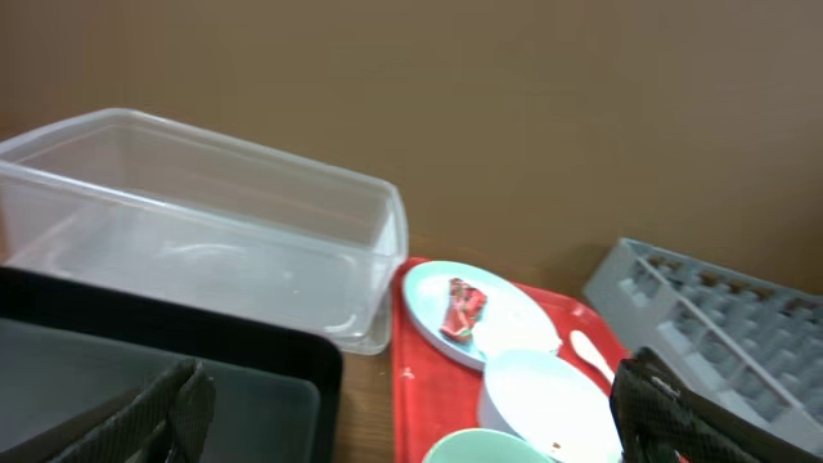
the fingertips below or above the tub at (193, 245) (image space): below
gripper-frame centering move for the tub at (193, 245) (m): left: 0.168 / down: 0.077
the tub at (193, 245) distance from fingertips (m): 0.281
